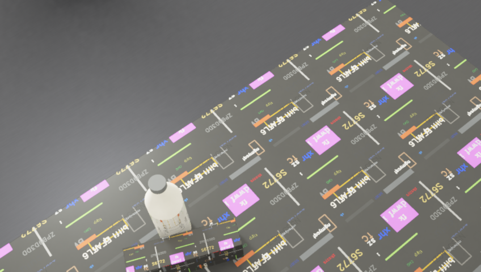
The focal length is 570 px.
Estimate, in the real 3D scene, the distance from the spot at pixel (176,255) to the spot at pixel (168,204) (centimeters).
10.8

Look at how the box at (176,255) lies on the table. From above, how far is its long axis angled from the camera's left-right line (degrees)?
15

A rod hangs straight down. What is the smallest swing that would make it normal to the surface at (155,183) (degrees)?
0

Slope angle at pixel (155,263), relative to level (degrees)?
0

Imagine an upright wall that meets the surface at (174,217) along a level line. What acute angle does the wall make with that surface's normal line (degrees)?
90

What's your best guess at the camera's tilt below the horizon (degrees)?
59

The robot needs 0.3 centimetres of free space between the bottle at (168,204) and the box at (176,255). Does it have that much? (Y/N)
Y.

